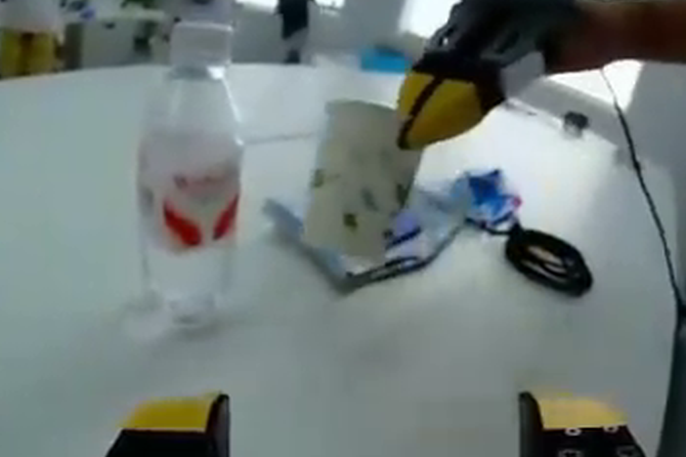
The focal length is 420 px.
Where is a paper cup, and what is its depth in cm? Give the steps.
Position in the image: (364, 174)
Opposite edges: (345, 255), (379, 106)
Span in pixels = √((379 − 345)² + (255 − 106)²) = 153 px
Physical span ≈ 8.3 cm
Distance from the camera = focal length × physical span / span in pixels = 420 × 8.3 / 153 = 22.8 cm
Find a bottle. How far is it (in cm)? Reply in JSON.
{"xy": [190, 141], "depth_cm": 18.6}
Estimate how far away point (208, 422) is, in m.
0.09
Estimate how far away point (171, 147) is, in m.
0.18
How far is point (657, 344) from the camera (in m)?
0.33
